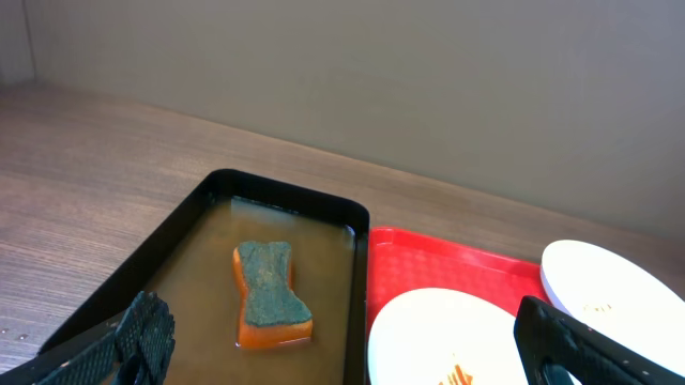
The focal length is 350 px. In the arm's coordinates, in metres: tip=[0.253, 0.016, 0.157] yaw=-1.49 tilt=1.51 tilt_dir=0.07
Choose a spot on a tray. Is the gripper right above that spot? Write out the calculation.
Tray: at (450, 262)
Where the gripper would land: below the picture
Offset right in the picture ≈ 0.176 m
Offset up in the picture ≈ 0.259 m
Picture right, in the arm's axes = (cos(yaw), sin(yaw)) = (cos(-1.49), sin(-1.49)) = (0.081, -0.997)
Picture up, in the arm's axes = (-sin(yaw), cos(yaw)) = (0.997, 0.081)
Move = offset right × picture right + offset up × picture up = 0.176 × (0.081, -0.997) + 0.259 × (0.997, 0.081) = (0.272, -0.154) m
New position = tip + move = (0.253, 0.016) + (0.272, -0.154) = (0.525, -0.138) m
Distance to move = √(0.272² + (-0.154)²) = 0.313 m
Lined up (within 0.02 m)? 0.313 ≥ 0.02, so no
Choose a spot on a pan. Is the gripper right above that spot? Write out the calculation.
Pan: at (188, 209)
Where the gripper would land: below the picture
Offset right in the picture ≈ -0.123 m
Offset up in the picture ≈ 0.228 m
Picture right, in the arm's axes = (cos(yaw), sin(yaw)) = (cos(-1.49), sin(-1.49)) = (0.081, -0.997)
Picture up, in the arm's axes = (-sin(yaw), cos(yaw)) = (0.997, 0.081)
Move = offset right × picture right + offset up × picture up = -0.123 × (0.081, -0.997) + 0.228 × (0.997, 0.081) = (0.217, 0.141) m
New position = tip + move = (0.253, 0.016) + (0.217, 0.141) = (0.470, 0.157) m
Distance to move = √(0.217² + 0.141²) = 0.259 m
Lined up (within 0.02 m)? 0.259 ≥ 0.02, so no
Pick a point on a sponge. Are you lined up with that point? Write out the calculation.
Sponge: at (271, 291)
Where the gripper would land: below the picture
Offset right in the picture ≈ -0.023 m
Offset up in the picture ≈ 0.136 m
Picture right, in the arm's axes = (cos(yaw), sin(yaw)) = (cos(-1.49), sin(-1.49)) = (0.081, -0.997)
Picture up, in the arm's axes = (-sin(yaw), cos(yaw)) = (0.997, 0.081)
Move = offset right × picture right + offset up × picture up = -0.023 × (0.081, -0.997) + 0.136 × (0.997, 0.081) = (0.134, 0.034) m
New position = tip + move = (0.253, 0.016) + (0.134, 0.034) = (0.387, 0.050) m
Distance to move = √(0.134² + 0.034²) = 0.138 m
Lined up (within 0.02 m)? 0.138 ≥ 0.02, so no
